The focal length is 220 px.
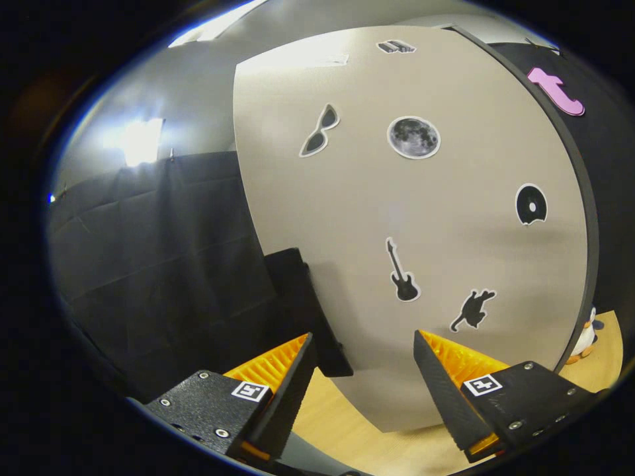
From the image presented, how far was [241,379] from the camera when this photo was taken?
3.37 inches

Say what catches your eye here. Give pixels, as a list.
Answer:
- shoe cabinet door [436,218]
- small penguin-like toy [586,340]
- dark block-shaped handle [305,311]

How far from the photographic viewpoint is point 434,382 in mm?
79

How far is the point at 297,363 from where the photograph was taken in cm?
10.3

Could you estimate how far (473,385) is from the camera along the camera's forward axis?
0.05 m

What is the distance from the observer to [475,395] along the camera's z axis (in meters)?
0.04

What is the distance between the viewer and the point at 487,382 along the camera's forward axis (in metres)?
0.05
